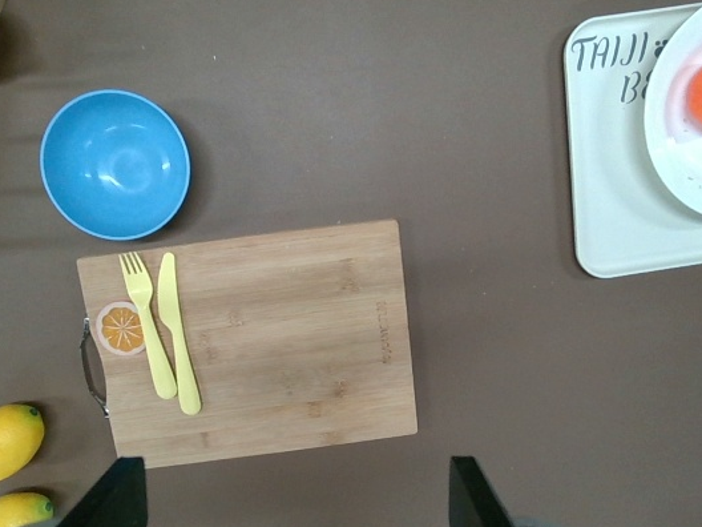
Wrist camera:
the spot at <136, 197> depth from viewpoint (cm): 50.6
the spot at <406, 181> camera range (cm): 53.7
camera-to-spot at <307, 253> distance (cm): 52.7
the spot at <287, 491> depth from viewpoint (cm): 57.6
the spot at <87, 119> distance from viewpoint (cm): 46.9
point-to-point distance the spot at <307, 253>–the spot at <406, 181> (cm): 12.6
depth of the spot at <237, 298> (cm): 52.8
the spot at <136, 197> to the spot at <237, 298> straight line (cm): 14.2
